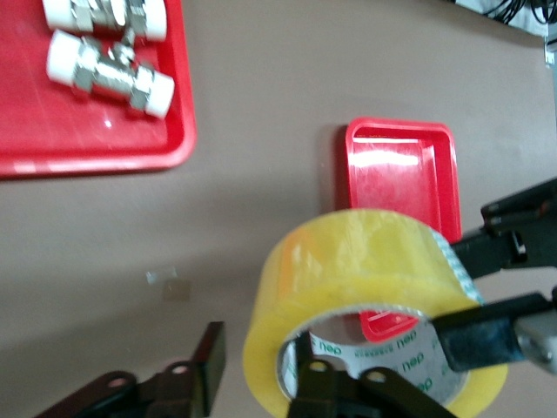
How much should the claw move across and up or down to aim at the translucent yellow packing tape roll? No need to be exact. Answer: Right: 4 centimeters; up: 4 centimeters
